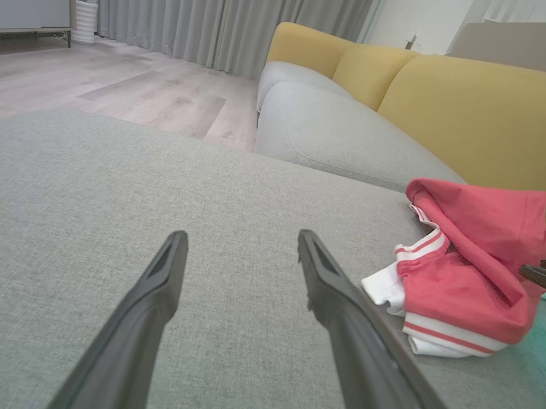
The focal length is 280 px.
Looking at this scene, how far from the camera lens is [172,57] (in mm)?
3298

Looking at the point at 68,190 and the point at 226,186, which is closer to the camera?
the point at 68,190

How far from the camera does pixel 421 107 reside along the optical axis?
1.242m

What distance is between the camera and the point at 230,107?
2.098 metres

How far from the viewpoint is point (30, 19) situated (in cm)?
175.4

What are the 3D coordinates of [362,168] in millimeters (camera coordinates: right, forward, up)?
(199, 656, 81)

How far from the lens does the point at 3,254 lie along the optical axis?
157 millimetres

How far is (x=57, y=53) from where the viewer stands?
200.9 centimetres

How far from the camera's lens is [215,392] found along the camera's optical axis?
0.140m

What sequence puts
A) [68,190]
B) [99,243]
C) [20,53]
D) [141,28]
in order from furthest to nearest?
[141,28] → [20,53] → [68,190] → [99,243]

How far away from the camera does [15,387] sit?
0.362 ft

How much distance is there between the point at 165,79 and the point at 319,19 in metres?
2.063

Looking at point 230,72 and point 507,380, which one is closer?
point 507,380

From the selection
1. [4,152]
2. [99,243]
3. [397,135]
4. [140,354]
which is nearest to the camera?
[140,354]

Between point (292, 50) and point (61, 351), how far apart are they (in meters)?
2.940

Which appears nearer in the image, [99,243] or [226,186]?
[99,243]

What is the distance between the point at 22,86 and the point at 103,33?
2531mm

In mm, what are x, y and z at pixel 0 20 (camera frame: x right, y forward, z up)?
(-1696, 1513, 1169)

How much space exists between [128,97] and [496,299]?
1.889m

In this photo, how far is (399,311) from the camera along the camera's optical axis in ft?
0.726

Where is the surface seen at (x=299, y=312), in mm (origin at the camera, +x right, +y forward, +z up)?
(19, 195, -77)

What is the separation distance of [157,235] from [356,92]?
202.6 cm

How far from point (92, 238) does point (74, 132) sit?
0.698ft
